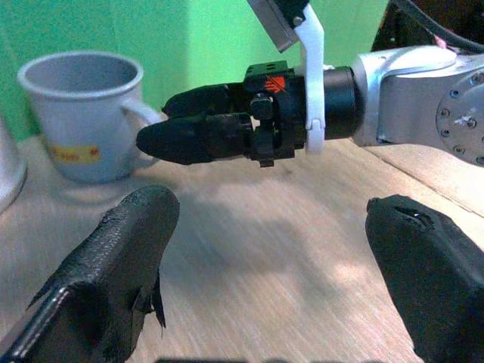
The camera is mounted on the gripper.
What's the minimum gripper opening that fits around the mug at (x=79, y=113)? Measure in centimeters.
The real width of the mug at (x=79, y=113) is roughly 7.6 centimeters.

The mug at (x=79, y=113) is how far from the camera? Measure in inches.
The distance from the camera to the mug at (x=79, y=113) is 7.9 inches.

